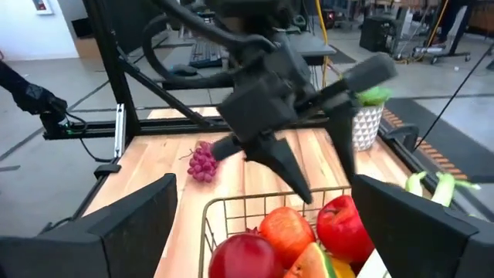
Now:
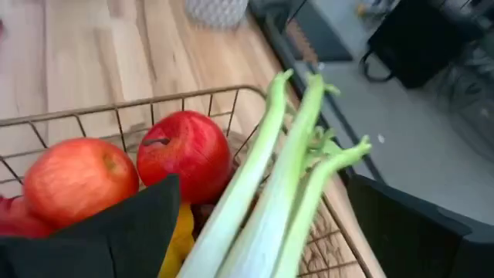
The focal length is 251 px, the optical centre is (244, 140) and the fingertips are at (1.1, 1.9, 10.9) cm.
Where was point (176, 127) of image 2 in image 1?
[342, 203]
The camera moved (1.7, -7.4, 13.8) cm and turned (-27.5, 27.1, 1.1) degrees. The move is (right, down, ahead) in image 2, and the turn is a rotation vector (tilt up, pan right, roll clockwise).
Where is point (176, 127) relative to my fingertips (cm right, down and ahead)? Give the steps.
Same point in image 1: (342, 203)
Lens distortion: small
Without the rotation = (342, 203) rotated by (27.5, -27.1, -1.1) degrees = (216, 77)
Disparity in y = 77 - 127 = -50 px
Pixels from centre = 77 - 140 = -63 px
Depth = (focal length * move down - pixels from centre * move ahead) / disparity = (251 * (-7.4) - (-63) * 13.8) / (-50) = (-1857.4 - (-869.4)) / (-50) = -988 / (-50) = 19.8 cm
Right of the camera = (x - centre x) * depth / focal length = (176 - 244) * 19.8 / 251 = -5.4 cm
Down from the camera = (y - centre y) * depth / focal length = (127 - 140) * 19.8 / 251 = -1.0 cm
Offset = (right, down, depth) - fingertips = (-5.4, -1.0, 19.8) - (1.1, 1.9, 10.9) = (-6.5, -2.9, 8.9) cm
Between the fingers? no
